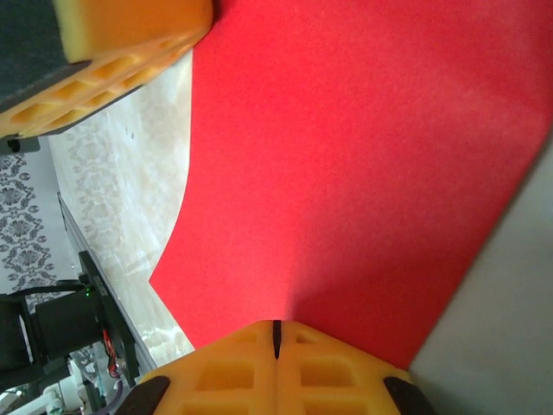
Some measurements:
Q: I want to know how far the surface at (129, 284) is from the surface at (359, 130). Report lengths in cm.
A: 25.8 centimetres
Q: The surface at (215, 310) and the surface at (243, 69): distance? Report lengths in cm.
A: 8.9 centimetres
Q: What distance is the surface at (359, 130) from the camera at? Report lengths in cm.
A: 6.4 centimetres
Q: Let me know whether the surface at (249, 126) is farther from the camera than 5.2 centimetres. Return a boolean.
A: True
Q: Work out how far the surface at (240, 275) is from the surface at (340, 260). Report lengths in cm.
A: 4.5 centimetres
Q: From the camera's viewpoint, is the surface at (243, 69) closer in than the surface at (129, 284)? Return a boolean.
A: True
Q: Okay, the surface at (215, 310) versus the surface at (340, 260): which one's closer to the camera?
A: The surface at (340, 260)
Q: What's the depth to the surface at (240, 275)? Report lengths in cm.
A: 11.1 centimetres
